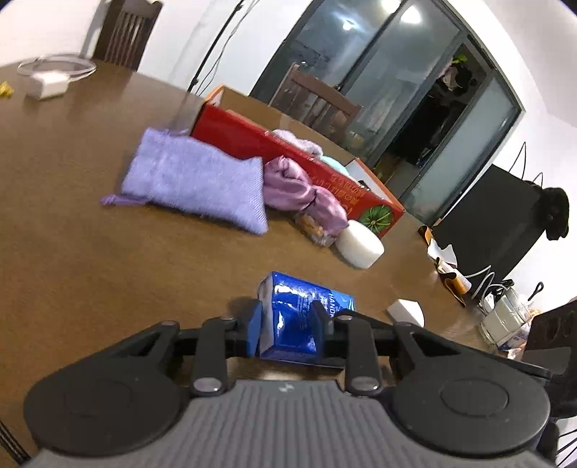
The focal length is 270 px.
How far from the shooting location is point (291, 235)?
29.0cm

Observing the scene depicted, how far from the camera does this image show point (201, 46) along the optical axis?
4.645 ft

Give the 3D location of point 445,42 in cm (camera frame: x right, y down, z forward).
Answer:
(136.6, -172.2, 154.6)

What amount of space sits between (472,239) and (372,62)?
1.798 metres

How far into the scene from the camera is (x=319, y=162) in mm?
324

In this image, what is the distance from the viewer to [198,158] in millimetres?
233

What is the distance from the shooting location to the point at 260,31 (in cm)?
141.1

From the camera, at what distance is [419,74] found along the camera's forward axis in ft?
5.777

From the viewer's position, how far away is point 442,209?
8.374ft

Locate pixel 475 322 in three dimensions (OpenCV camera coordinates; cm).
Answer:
(39.4, 17.2, 44.5)

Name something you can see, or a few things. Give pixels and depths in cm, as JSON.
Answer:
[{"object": "pack", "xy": [296, 317], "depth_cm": 14.6}]

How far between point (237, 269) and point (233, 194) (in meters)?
0.069

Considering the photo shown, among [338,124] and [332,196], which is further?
[338,124]

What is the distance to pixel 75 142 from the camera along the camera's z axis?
19.7 cm

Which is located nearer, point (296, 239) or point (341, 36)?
point (296, 239)

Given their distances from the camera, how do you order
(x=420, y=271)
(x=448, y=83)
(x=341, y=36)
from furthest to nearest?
(x=448, y=83)
(x=341, y=36)
(x=420, y=271)

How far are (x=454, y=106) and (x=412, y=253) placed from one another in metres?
2.962

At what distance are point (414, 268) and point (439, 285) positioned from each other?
81 mm
